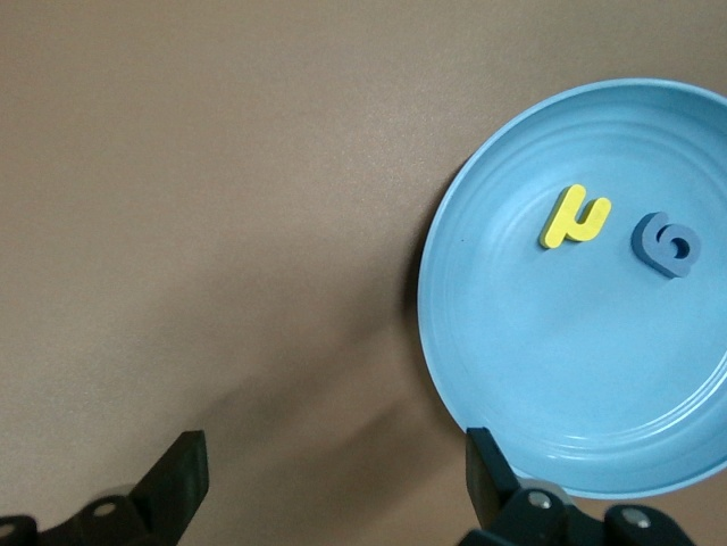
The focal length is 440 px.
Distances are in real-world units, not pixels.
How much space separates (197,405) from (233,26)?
18.7 cm

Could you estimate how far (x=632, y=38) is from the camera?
216 millimetres

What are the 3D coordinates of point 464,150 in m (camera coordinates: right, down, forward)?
(0.049, -0.062, 0.218)

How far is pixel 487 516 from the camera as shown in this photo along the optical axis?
0.12 meters

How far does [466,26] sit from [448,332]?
5.87 inches

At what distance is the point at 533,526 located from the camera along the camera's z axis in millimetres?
94

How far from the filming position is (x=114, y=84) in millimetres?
208

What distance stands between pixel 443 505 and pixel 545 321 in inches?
4.42

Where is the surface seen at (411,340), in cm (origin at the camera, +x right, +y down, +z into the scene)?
(2.4, 3.4, 22.5)

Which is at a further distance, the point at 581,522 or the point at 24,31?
the point at 24,31

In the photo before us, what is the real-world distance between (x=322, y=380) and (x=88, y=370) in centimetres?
11.8

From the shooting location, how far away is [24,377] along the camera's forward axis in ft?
0.72

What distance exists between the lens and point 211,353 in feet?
0.73

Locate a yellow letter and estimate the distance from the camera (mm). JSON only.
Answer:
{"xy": [570, 218], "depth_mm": 211}

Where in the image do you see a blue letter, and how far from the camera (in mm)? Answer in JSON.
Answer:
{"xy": [665, 245], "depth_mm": 215}

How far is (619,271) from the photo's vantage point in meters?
0.22

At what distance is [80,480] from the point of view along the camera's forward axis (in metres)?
0.23

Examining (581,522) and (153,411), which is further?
(153,411)
